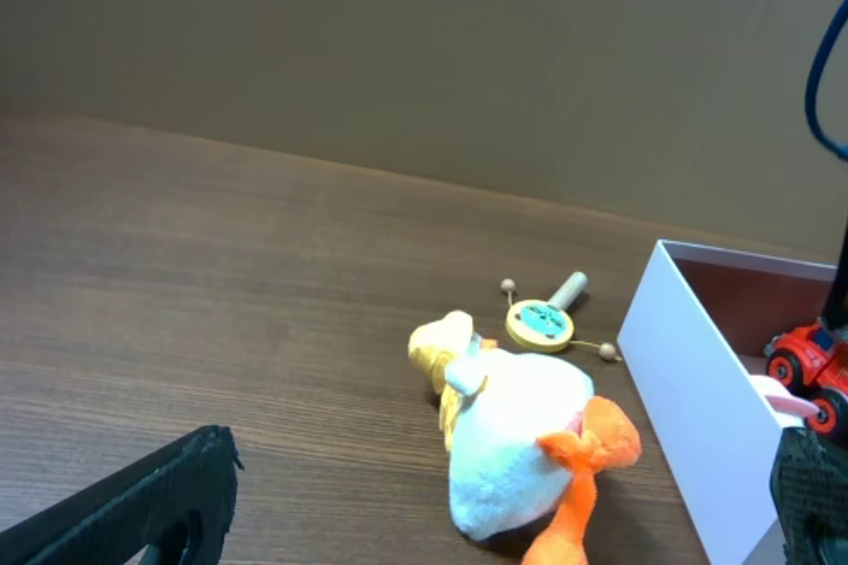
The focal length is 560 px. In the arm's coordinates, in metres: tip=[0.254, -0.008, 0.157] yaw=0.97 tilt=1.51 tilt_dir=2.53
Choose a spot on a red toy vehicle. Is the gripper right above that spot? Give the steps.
Red toy vehicle: at (845, 367)
Spot straight below the gripper: below the image
Error right in the image ≈ 0.259 m
Error up in the image ≈ 0.224 m
Image right, in the arm's axes = (cos(yaw), sin(yaw)) = (cos(0.97), sin(0.97)) = (0.565, 0.825)
Image up, in the arm's axes = (-sin(yaw), cos(yaw)) = (-0.825, 0.565)
Move = error right × image right + error up × image up = 0.259 × (0.565, 0.825) + 0.224 × (-0.825, 0.565) = (-0.038, 0.340) m
New position = tip + move = (0.254, -0.008) + (-0.038, 0.340) = (0.216, 0.332) m
Length of the move = √((-0.038)² + 0.340²) = 0.342 m
Lined up (within 0.02 m)? 0.342 ≥ 0.02, so no
